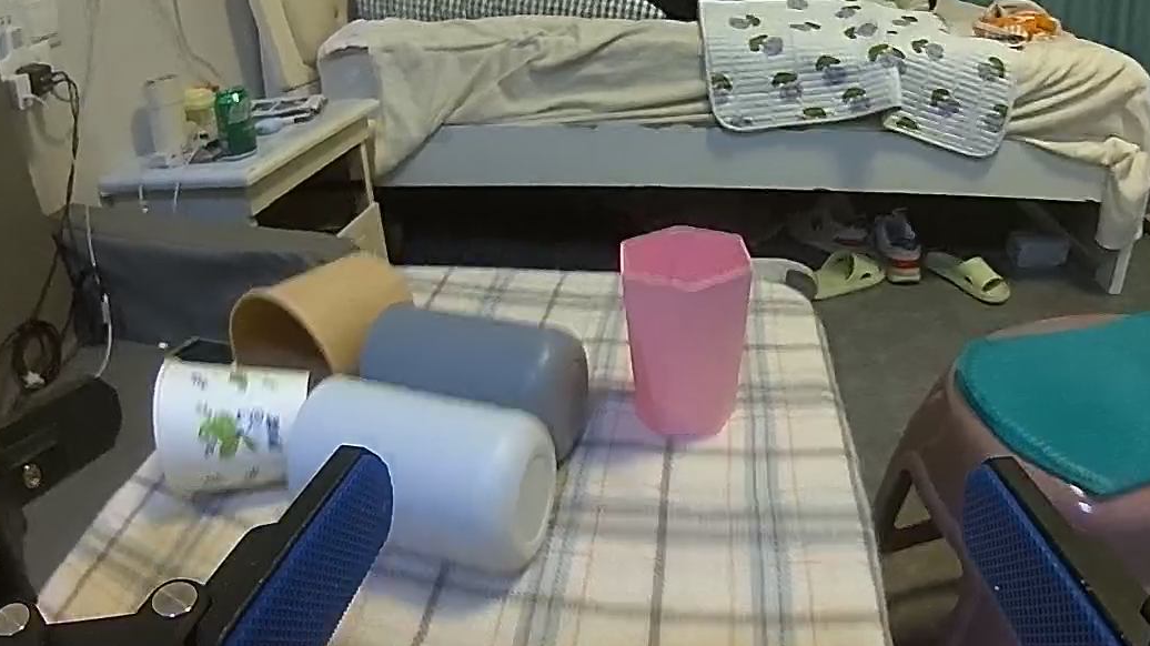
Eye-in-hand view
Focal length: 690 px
1. If I push the teal cushion near (1113, 401) from its left side, will it move toward the centre or away from the centre of the photo?
away from the centre
2. Starting from the middle of the photo, should the arm slide right or left to avoid the teal cushion near (1113, 401)?
left
